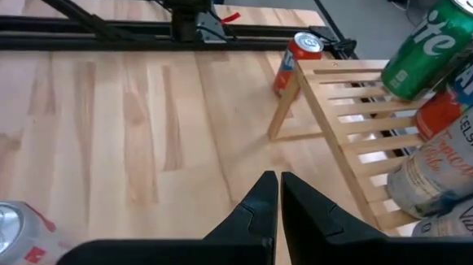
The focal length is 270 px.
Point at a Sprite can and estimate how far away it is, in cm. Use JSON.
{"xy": [457, 24], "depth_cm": 26.7}
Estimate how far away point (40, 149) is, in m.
0.377
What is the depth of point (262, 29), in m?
0.648
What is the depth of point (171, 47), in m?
0.545
